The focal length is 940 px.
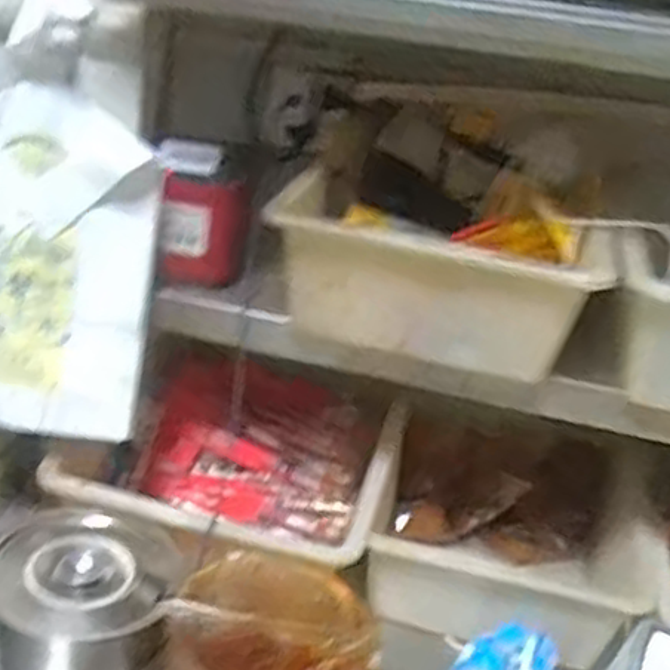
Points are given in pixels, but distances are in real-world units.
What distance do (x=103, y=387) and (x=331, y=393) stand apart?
1.215 ft

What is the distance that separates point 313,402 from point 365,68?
1.286 feet

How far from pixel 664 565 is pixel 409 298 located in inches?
15.40

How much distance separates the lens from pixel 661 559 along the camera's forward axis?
0.951 m

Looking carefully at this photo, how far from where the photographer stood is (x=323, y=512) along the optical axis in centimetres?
107.2

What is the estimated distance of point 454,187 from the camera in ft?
3.295

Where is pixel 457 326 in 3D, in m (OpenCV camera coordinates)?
(0.103, -0.006, 0.820)

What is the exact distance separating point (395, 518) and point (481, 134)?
440 mm

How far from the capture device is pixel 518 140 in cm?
106.2

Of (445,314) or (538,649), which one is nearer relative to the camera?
(445,314)

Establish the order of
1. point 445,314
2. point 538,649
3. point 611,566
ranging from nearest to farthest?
point 445,314 → point 538,649 → point 611,566

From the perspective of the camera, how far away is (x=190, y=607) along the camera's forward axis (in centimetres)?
77.3

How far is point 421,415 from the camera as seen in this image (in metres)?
1.186

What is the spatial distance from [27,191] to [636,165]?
0.591m

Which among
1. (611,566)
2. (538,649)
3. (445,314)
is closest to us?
(445,314)

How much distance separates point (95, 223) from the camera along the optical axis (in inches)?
32.60

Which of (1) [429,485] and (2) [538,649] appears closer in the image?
(2) [538,649]

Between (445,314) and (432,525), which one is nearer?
(445,314)

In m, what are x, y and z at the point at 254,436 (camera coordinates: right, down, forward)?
(-0.094, 0.119, 1.085)

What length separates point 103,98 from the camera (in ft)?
3.656

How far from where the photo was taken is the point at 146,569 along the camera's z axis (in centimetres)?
83.7

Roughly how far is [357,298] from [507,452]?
440 millimetres

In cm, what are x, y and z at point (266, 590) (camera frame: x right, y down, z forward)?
(-6.3, 23.8, 85.4)
